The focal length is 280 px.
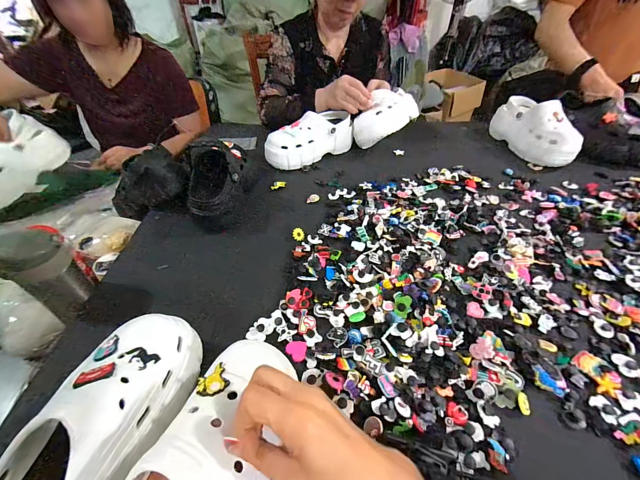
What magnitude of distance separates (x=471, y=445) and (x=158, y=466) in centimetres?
28.8

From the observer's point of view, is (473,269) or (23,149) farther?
(23,149)

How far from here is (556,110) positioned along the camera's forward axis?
67.0 centimetres

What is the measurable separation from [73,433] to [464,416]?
0.358 metres

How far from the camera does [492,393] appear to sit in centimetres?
31.4

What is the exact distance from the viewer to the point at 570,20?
758 mm

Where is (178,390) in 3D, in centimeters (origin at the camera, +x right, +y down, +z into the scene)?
(-15.0, 16.0, 30.0)

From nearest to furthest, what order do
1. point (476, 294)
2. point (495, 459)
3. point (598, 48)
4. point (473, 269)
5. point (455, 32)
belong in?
point (495, 459) → point (476, 294) → point (473, 269) → point (598, 48) → point (455, 32)

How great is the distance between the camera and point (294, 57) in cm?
82.6

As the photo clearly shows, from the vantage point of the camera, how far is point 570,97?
757 millimetres

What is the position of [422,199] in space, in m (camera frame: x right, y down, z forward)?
(0.215, -0.086, 0.593)

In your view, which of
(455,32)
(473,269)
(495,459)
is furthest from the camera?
(455,32)

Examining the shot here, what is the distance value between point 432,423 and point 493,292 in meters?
0.207

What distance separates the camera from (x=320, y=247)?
0.494m

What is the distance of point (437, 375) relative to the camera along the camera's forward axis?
1.091 ft

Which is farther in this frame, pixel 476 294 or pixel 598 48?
pixel 598 48

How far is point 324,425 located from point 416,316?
22.7 centimetres

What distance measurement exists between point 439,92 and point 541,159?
4.969 ft

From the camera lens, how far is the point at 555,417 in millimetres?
314

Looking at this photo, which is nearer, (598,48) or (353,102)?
(353,102)

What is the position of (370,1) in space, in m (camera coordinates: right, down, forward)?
(0.374, -1.756, 2.080)

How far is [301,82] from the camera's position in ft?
2.784

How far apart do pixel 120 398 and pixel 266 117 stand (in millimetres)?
762
